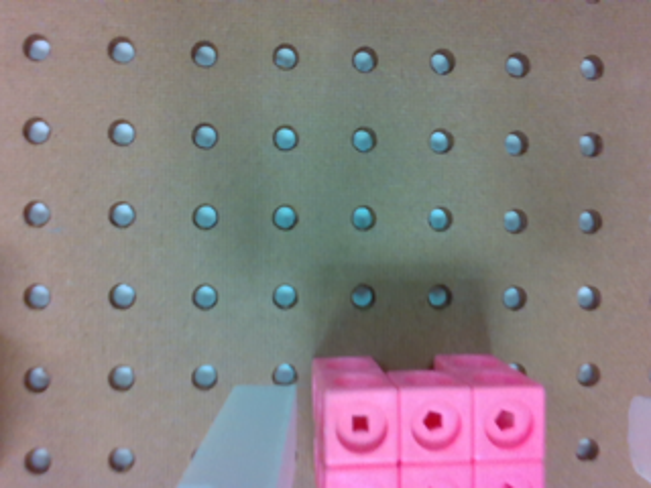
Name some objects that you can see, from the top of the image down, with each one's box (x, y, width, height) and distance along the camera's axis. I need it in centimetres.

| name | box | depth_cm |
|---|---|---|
| pink plastic cube block | [433, 354, 78, 18] | 19.5 |
| pink plastic cube block | [311, 356, 71, 67] | 19.5 |
| pink plastic cube block | [389, 370, 83, 94] | 16.5 |
| pink plastic cube block | [315, 370, 84, 98] | 16.7 |
| pink plastic cube block | [460, 370, 85, 92] | 16.7 |

